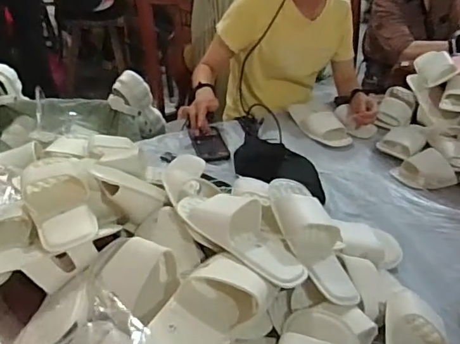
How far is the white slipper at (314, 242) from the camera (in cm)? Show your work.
Opposite edges: (273, 180), (358, 303)
True size parallel to the image plane ≈ 24.6 cm
Apparent size = √((358 − 273)² + (303 − 180)²) = 150 px
Focal length ≈ 470 px
Depth = focal length × true size / apparent size = 470 × 24.6 / 150 = 77.1 cm
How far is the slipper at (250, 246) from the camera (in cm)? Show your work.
Opposite edges: (188, 196), (306, 278)
True size parallel to the image plane ≈ 22.2 cm
Apparent size = √((306 − 188)² + (278 − 196)²) = 144 px
Depth = focal length × true size / apparent size = 470 × 22.2 / 144 = 72.5 cm
